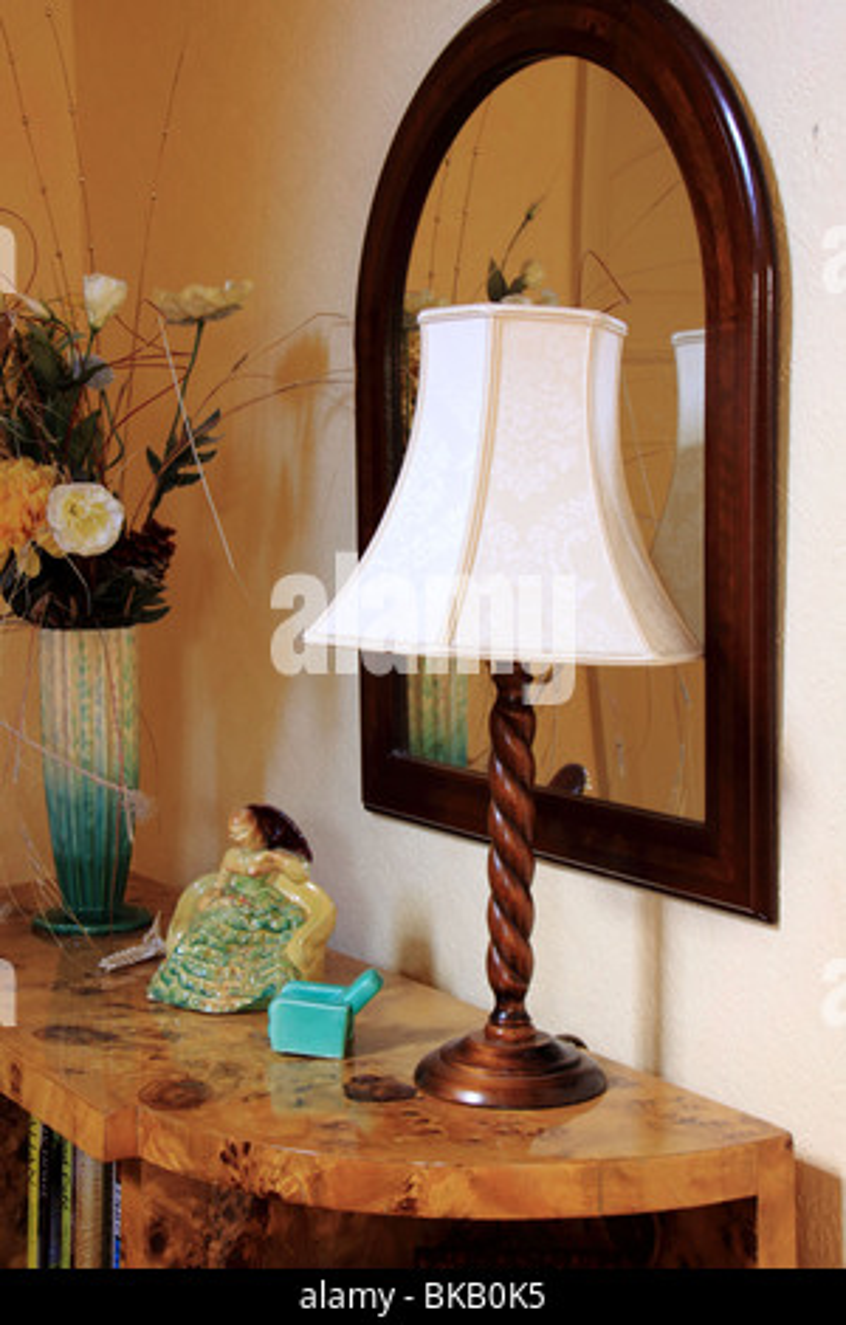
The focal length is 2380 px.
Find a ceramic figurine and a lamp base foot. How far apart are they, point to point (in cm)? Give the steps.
Ceramic figurine: at (246, 923), depth ≈ 183.0 cm
Lamp base foot: at (511, 1072), depth ≈ 160.7 cm
Offset across the image ≈ 21.0 cm
Depth offset = 183.0 - 160.7 = 22.3 cm
Total distance = √(offset across the image² + depth offset²) = √(21.0² + 22.3²) = 30.6 cm
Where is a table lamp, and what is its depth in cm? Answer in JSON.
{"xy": [514, 610], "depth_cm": 150.0}
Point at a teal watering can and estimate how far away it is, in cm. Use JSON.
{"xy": [320, 1016], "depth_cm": 170.3}
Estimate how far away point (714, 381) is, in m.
1.61
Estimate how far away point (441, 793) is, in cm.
189.1
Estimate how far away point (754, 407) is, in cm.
157.9
